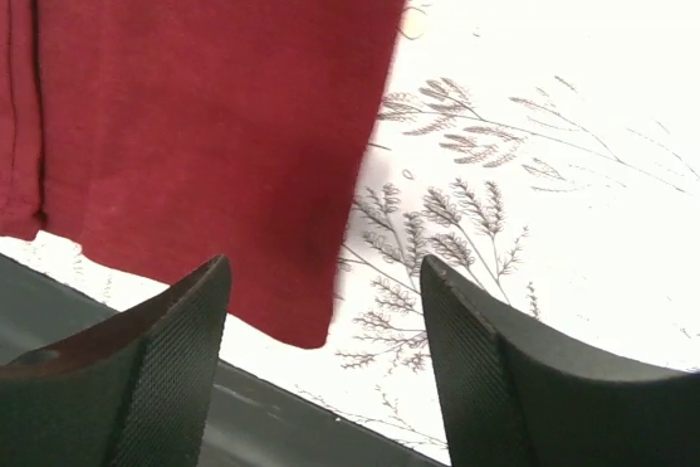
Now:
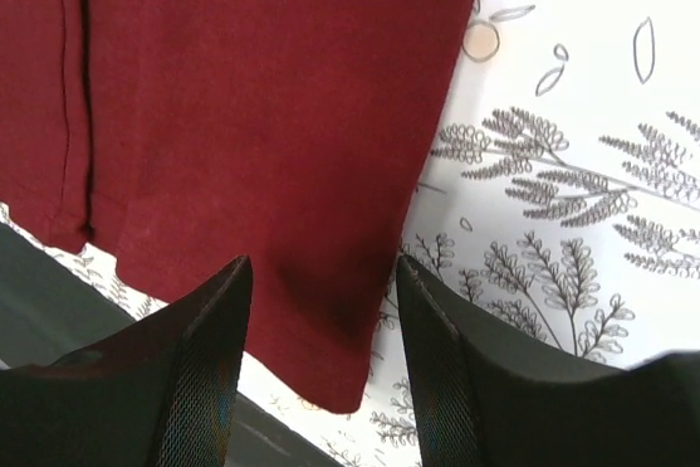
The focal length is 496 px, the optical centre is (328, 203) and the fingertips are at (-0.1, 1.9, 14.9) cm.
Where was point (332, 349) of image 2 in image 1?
[297, 295]
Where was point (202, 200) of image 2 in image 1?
[169, 175]
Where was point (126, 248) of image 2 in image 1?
[91, 227]
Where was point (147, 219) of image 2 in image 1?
[112, 197]
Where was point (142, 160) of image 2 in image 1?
[105, 141]
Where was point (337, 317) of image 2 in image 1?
[302, 267]
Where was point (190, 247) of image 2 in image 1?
[159, 219]
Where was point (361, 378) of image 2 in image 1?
[325, 319]
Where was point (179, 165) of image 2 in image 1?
[143, 143]
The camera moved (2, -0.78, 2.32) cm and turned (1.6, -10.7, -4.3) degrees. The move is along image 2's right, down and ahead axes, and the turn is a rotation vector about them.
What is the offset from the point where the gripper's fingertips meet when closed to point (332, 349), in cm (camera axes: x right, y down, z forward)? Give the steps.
In image 1: (297, 295)
Lens distortion: small
Corrected for the turn = (297, 295) rotated by (-1.6, 10.7, 4.3) degrees = (383, 311)
Parallax in x = 383 − 332 = 51 px
Pixels from centre = 383 − 328 = 55 px
Depth = (focal length × move right − pixels from centre × move ahead) / parallax = (496 × 2 − 55 × 2.32) / 51 = (992 − 127.6) / 51 = 864.4 / 51 = 16.9 cm
Right of the camera = (x − centre x) × depth / focal length = (332 − 328) × 16.9 / 496 = 0.1 cm
Down from the camera = (y − centre y) × depth / focal length = (349 − 203) × 16.9 / 496 = 5.0 cm
Offset = (right, down, depth) − fingertips = (0.1, 5.0, 16.9) − (-0.1, 1.9, 14.9) = (0.2, 3.1, 2.0) cm
Between the fingers? no
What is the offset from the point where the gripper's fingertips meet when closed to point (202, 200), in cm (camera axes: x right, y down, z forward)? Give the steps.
In image 1: (169, 175)
Lens distortion: small
Corrected for the turn = (169, 175) rotated by (-1.6, 10.7, 4.3) degrees = (268, 182)
Parallax in x = 268 − 202 = 66 px
Pixels from centre = 268 − 328 = -60 px
Depth = (focal length × move right − pixels from centre × move ahead) / parallax = (496 × 2 − (-60) × 2.32) / 66 = (992 − (-139.2)) / 66 = 1131.2 / 66 = 17.1 cm
Right of the camera = (x − centre x) × depth / focal length = (202 − 328) × 17.1 / 496 = -4.3 cm
Down from the camera = (y − centre y) × depth / focal length = (200 − 203) × 17.1 / 496 = -0.1 cm
Offset = (right, down, depth) − fingertips = (-4.3, -0.1, 17.1) − (-0.1, 1.9, 14.9) = (-4.2, -2.0, 2.2) cm
Between the fingers? no
